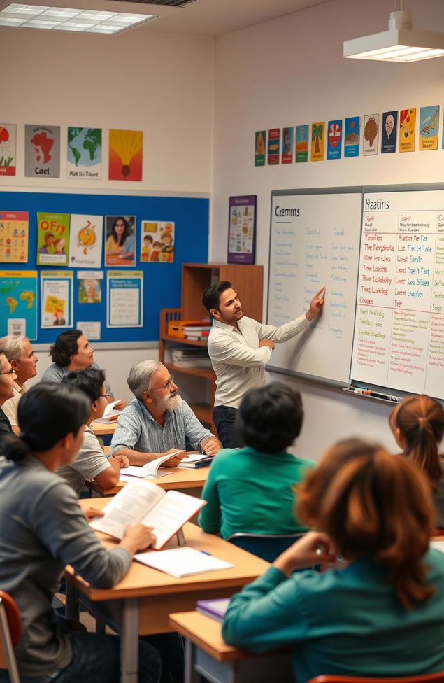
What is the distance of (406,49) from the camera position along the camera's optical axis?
12.8ft

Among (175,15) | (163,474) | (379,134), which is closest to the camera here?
(163,474)

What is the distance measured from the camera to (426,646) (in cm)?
177

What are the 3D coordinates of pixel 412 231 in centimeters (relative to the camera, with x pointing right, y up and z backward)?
(105, 61, -472)

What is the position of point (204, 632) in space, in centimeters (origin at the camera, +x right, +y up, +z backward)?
(-4, -70, -206)

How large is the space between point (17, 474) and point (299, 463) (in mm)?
857

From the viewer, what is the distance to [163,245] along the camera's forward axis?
22.5 feet

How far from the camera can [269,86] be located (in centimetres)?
609

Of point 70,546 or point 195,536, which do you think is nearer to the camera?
point 70,546

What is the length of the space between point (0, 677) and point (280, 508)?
3.02 feet

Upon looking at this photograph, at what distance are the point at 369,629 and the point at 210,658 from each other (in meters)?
0.57

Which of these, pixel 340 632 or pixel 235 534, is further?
pixel 235 534

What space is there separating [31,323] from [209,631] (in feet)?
15.1

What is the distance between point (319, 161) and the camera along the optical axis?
5.56 m

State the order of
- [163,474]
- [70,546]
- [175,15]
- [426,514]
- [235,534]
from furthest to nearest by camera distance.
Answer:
1. [175,15]
2. [163,474]
3. [235,534]
4. [70,546]
5. [426,514]

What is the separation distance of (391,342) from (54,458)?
9.55 feet

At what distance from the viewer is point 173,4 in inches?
174

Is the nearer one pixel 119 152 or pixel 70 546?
pixel 70 546

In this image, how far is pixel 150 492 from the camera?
2.72m

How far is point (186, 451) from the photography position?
4469mm

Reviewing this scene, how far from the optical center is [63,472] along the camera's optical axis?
362cm

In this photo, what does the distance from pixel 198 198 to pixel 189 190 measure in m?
0.10

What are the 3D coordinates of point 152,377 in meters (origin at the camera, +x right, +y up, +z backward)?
(-0.33, -0.17, -4.04)
